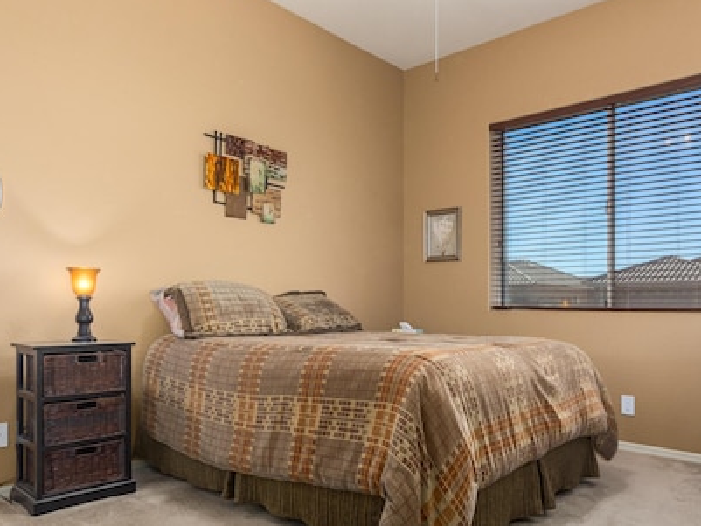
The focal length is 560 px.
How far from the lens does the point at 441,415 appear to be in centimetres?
186

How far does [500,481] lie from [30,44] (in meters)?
3.07

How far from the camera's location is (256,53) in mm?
3996

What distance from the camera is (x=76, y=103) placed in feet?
10.3

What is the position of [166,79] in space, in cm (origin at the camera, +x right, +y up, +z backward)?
(-110, 110, -352)

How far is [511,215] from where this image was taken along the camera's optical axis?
4.38 m

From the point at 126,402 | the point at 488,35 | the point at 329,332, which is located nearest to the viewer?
the point at 126,402

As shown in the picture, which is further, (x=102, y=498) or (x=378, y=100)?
(x=378, y=100)

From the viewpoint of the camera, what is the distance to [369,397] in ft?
6.60

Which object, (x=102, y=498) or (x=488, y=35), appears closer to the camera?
(x=102, y=498)

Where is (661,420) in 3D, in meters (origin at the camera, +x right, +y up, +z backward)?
(2.01, -1.02, -3.42)

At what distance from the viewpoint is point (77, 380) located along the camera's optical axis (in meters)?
2.64

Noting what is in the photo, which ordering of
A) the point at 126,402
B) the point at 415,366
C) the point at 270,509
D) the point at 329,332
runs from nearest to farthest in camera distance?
the point at 415,366
the point at 270,509
the point at 126,402
the point at 329,332

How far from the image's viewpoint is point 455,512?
1766 millimetres

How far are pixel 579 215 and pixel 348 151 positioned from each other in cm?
187

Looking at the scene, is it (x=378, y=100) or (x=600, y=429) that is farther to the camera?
(x=378, y=100)

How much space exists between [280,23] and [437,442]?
3.38 metres

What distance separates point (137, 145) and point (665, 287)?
3.39 metres

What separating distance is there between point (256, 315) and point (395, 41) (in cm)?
264

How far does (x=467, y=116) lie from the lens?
15.2ft

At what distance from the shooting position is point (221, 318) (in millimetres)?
3126

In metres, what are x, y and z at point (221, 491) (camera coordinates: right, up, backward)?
(-0.62, -1.11, -2.65)

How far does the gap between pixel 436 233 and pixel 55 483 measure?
3.29 m
